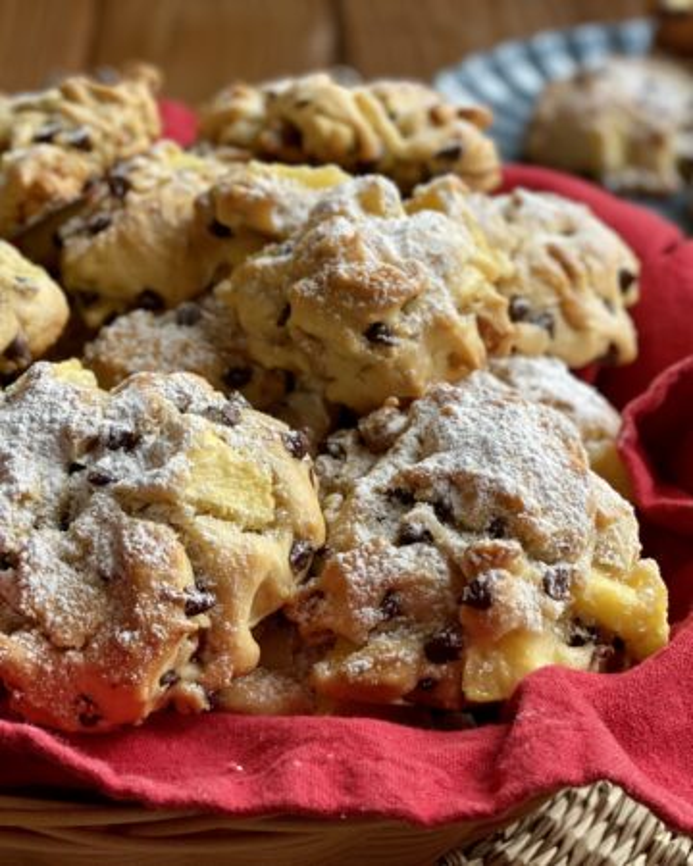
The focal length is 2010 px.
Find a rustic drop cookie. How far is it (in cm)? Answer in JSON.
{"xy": [470, 553], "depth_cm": 36.6}
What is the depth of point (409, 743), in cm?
35.3
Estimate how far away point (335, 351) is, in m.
0.402
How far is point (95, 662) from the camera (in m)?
0.348
